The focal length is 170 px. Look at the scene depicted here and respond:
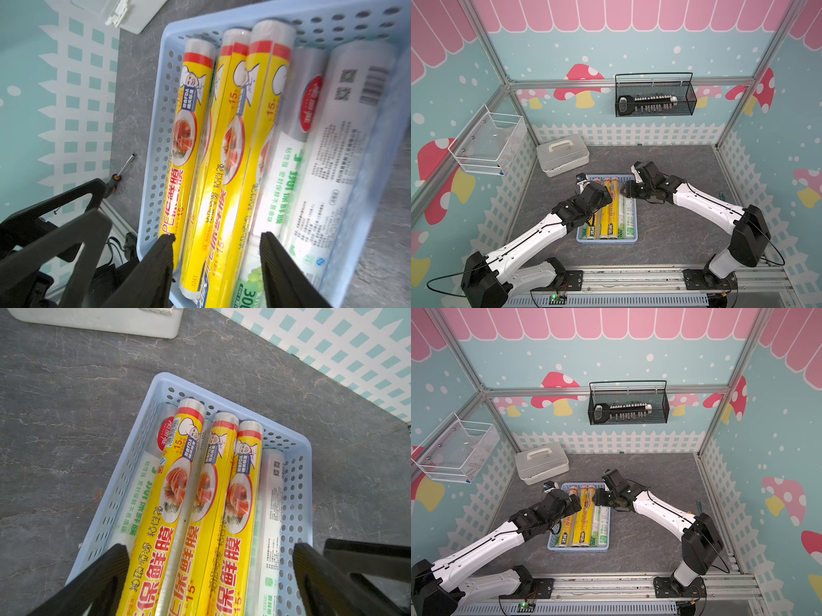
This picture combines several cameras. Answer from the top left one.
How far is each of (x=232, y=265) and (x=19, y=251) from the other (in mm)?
171

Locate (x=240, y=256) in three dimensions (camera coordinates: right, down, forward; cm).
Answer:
(3.9, 10.6, 19.2)

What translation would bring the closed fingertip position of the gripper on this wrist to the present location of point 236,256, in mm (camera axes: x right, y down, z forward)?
(28, 55, 92)

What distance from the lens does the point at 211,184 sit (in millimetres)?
204

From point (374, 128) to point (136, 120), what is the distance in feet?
1.472

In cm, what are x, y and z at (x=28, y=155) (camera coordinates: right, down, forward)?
(-44.6, 0.3, 46.2)

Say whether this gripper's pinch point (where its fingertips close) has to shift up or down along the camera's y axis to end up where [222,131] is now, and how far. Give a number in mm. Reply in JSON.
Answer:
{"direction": "up", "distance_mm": 72}

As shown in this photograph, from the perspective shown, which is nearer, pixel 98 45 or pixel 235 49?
pixel 235 49

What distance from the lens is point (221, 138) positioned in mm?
193

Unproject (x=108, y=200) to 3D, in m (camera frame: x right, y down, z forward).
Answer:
(-0.310, 0.138, 0.579)

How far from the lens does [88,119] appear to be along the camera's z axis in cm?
53.9

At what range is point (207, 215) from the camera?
0.212m

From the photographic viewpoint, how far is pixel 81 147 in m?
0.543

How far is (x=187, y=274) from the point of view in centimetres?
22.9

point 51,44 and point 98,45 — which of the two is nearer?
point 51,44

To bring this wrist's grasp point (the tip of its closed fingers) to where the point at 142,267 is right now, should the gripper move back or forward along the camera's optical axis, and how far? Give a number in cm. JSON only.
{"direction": "back", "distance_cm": 2.9}

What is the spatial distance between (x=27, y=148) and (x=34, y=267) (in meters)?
0.518

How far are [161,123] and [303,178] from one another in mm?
203

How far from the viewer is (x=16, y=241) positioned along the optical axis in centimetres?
15.7

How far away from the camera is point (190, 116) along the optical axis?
21.8cm

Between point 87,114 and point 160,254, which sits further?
point 87,114

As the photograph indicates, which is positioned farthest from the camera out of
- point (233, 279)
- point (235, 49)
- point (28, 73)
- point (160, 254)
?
point (28, 73)

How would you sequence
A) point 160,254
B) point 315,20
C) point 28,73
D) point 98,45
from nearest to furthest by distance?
point 160,254
point 315,20
point 28,73
point 98,45

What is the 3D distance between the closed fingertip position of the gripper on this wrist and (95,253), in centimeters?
7.3

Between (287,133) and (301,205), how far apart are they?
0.068 metres

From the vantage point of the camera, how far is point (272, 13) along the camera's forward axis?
0.486 ft

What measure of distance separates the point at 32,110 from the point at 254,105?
0.555 m
